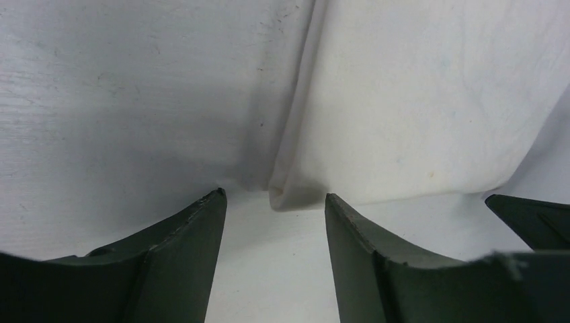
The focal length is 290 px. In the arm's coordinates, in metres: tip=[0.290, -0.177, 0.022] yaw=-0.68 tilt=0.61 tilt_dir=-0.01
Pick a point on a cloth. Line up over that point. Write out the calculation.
Cloth: at (434, 77)
Going straight down, the gripper lands at: (261, 184)
Gap right in the image ~ 0.122 m
Gap up in the image ~ 0.046 m
Image right, in the arm's axes = (cos(yaw), sin(yaw)) = (cos(-0.68), sin(-0.68)) = (0.778, -0.629)
Image up, in the arm's axes = (-sin(yaw), cos(yaw)) = (0.629, 0.778)
Move = gap right * image right + gap up * image up = 0.122 * (0.778, -0.629) + 0.046 * (0.629, 0.778) = (0.124, -0.041) m
Target = tip + move = (0.290, -0.177) + (0.124, -0.041) = (0.414, -0.218) m
Length of the move = sqrt(0.124**2 + (-0.041)**2) = 0.131 m
Already lined up (within 0.02 m)? 0.131 >= 0.02, so no
